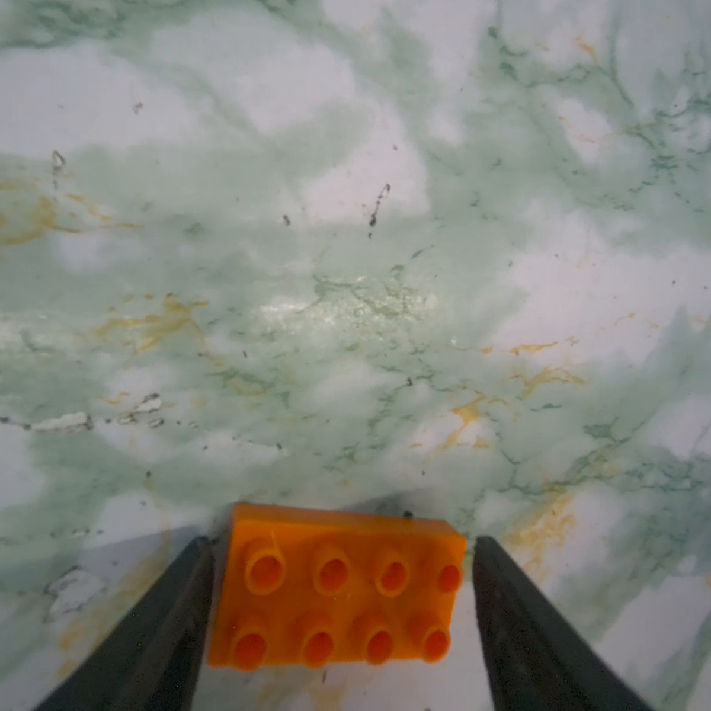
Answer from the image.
On the wrist cam picture, the orange brick at (340, 586) is away from where the fingers aim, vertically, by 0.4 centimeters down.
